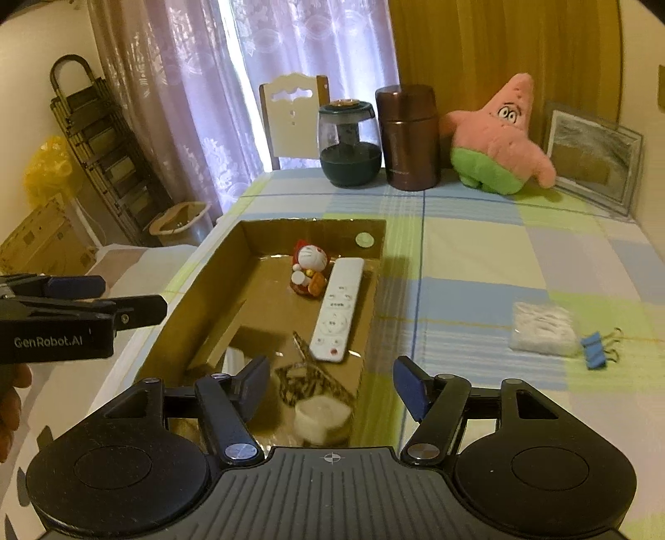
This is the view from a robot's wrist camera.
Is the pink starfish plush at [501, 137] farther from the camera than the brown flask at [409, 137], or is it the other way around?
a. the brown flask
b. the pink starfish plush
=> a.
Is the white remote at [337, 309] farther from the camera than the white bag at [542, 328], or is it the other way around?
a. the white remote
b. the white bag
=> a.
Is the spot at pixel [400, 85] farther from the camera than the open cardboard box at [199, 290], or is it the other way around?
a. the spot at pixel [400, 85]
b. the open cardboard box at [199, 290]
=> a.
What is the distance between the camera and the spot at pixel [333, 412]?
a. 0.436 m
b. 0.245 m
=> b.
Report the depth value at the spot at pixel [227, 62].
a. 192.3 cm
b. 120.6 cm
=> b.
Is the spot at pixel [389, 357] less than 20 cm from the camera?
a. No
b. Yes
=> a.
